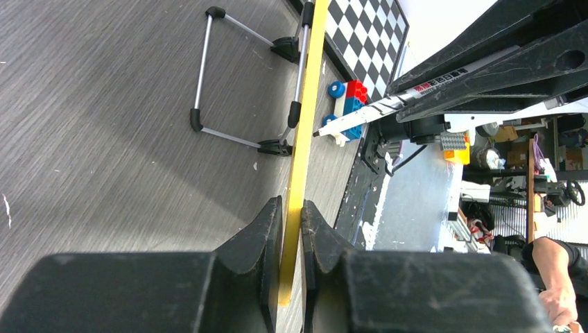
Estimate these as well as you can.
Does the point at (453,220) appear closer to the camera than the point at (266,91) in this picture?
[A] No
[B] Yes
[A]
What's the distance between the point at (84,148) and the point at (266,91)?
[A] 40.2 centimeters
[B] 23.2 centimeters
[B]
What distance is the point at (84,148) from the camera at?
[A] 26.1 centimeters
[B] 13.1 centimeters
[A]
which of the point at (204,102) and the point at (304,141) does the camera see from farther away
[A] the point at (304,141)
[B] the point at (204,102)
[B]
